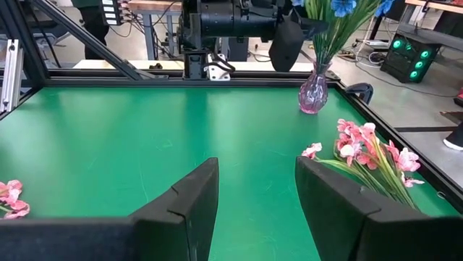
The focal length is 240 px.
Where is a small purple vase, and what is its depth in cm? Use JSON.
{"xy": [312, 95], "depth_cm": 48.6}
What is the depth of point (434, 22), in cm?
273.3
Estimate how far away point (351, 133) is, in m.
0.381
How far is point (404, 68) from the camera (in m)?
2.780
